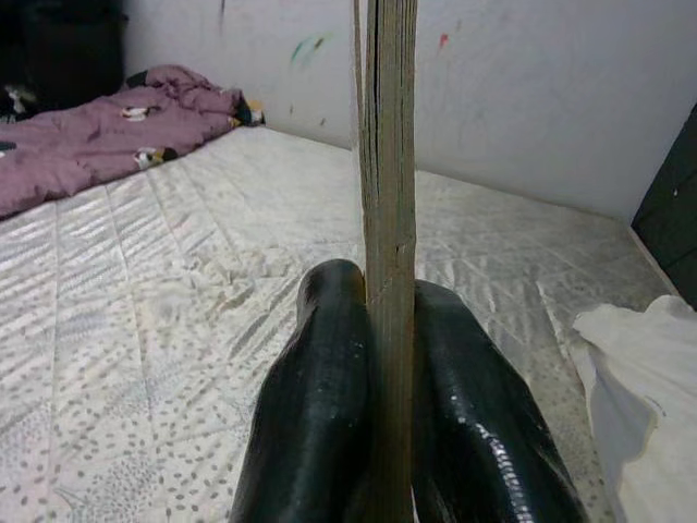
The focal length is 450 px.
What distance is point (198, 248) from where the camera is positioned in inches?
32.35

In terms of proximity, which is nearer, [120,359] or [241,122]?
[120,359]

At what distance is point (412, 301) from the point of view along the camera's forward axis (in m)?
0.074

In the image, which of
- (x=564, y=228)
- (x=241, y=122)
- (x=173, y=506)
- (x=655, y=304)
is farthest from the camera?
(x=241, y=122)

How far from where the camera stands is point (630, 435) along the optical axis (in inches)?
19.14

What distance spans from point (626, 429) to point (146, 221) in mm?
857

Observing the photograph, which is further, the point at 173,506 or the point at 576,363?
the point at 576,363

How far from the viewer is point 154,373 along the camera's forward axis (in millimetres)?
557

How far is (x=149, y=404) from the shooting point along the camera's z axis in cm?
51.7

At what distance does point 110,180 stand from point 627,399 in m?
1.057

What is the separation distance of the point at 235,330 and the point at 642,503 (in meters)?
0.519

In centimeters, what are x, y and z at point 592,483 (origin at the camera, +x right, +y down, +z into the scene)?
(29.9, 27.4, 54.2)

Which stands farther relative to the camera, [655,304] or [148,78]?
[148,78]

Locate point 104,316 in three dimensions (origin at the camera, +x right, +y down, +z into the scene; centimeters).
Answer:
(-35.4, 8.0, 63.1)

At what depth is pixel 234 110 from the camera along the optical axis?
1456 millimetres

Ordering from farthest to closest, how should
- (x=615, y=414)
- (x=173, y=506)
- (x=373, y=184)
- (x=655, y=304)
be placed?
(x=655, y=304) > (x=615, y=414) > (x=173, y=506) > (x=373, y=184)

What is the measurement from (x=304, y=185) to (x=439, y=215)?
1.187 ft

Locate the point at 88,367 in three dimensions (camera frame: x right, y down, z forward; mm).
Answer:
(-327, 133, 549)

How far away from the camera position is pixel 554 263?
1028 mm

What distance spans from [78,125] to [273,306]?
0.887m

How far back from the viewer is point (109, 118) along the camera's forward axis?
126.0 centimetres

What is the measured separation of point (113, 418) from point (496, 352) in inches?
21.25

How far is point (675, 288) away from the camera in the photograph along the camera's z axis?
3.260 ft
